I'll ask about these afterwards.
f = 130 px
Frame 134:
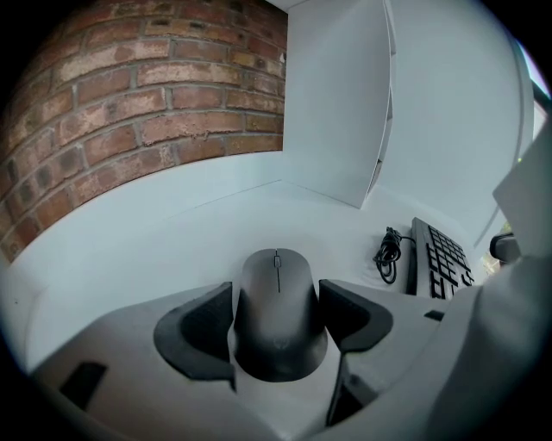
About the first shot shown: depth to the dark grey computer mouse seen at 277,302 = 0.08 m
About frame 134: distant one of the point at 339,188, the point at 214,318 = The point at 339,188
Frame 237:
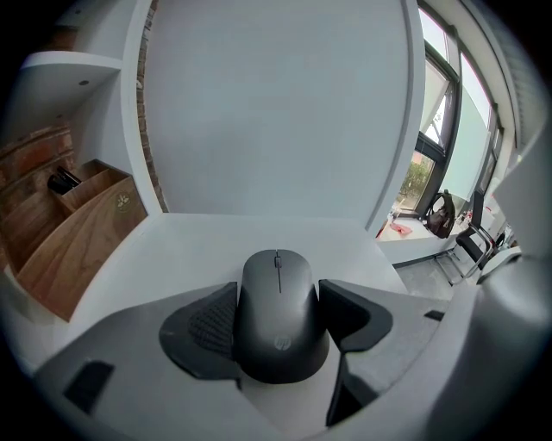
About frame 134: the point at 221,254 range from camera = 0.14 m
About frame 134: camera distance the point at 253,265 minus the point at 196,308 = 0.06 m
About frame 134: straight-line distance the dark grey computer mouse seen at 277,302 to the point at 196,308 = 0.05 m
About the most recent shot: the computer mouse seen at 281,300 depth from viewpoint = 0.08 m
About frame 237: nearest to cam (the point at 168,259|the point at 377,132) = The point at 168,259
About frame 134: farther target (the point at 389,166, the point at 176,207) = The point at 389,166
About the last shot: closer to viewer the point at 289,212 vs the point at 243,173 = The point at 243,173
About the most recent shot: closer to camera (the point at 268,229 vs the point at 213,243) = The point at 213,243
